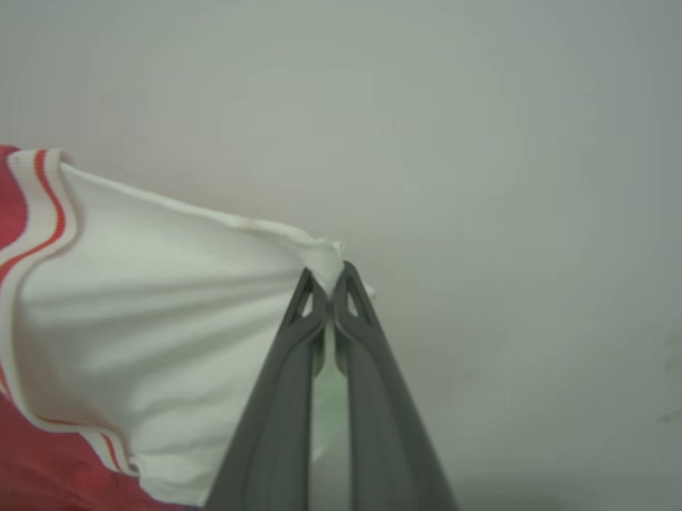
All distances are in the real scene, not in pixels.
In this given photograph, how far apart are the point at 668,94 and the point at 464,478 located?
1.190ft

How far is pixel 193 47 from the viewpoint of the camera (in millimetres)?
174

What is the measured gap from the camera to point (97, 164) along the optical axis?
7.79 inches

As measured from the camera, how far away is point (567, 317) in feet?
0.864

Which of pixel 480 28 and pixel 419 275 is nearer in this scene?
pixel 480 28

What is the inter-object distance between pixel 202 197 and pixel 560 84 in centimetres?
21.5

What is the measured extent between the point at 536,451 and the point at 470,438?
0.073 metres

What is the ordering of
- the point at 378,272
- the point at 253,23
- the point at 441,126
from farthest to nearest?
1. the point at 378,272
2. the point at 441,126
3. the point at 253,23

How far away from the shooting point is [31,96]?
0.180 m

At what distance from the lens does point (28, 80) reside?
17.6 centimetres

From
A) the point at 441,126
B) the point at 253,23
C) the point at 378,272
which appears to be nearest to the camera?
the point at 253,23

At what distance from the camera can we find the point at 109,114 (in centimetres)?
18.6

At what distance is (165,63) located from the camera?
17.6 cm

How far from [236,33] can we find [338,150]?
0.080 m

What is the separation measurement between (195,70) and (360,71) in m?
0.088

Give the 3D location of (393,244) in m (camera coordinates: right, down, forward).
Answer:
(0.034, -0.007, 0.230)

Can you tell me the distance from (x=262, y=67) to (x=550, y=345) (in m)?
0.284

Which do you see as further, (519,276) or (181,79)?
(519,276)

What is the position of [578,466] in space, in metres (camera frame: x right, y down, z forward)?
(0.243, 0.216, 0.352)

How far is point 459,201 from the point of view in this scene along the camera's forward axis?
0.218 metres

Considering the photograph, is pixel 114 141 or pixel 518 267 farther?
pixel 518 267

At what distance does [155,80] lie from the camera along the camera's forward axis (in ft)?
0.590

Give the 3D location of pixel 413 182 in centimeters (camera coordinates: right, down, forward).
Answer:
(4.4, -4.5, 21.2)
